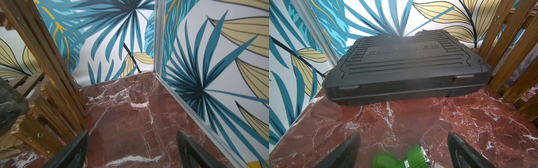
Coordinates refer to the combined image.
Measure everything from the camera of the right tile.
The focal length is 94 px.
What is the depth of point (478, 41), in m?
0.438
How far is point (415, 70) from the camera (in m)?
0.199
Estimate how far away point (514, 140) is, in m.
0.164
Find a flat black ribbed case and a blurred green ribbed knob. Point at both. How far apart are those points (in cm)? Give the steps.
Flat black ribbed case: pixel (399, 65), depth ≈ 21.8 cm
Blurred green ribbed knob: pixel (414, 153), depth ≈ 13.0 cm
Gap in the image plane ≈ 13.3 cm
Depth gap = 21.8 − 13.0 = 8.8 cm
Total distance = √(gap in the image plane² + depth gap²) = √(13.3² + 8.8²) = 15.9 cm
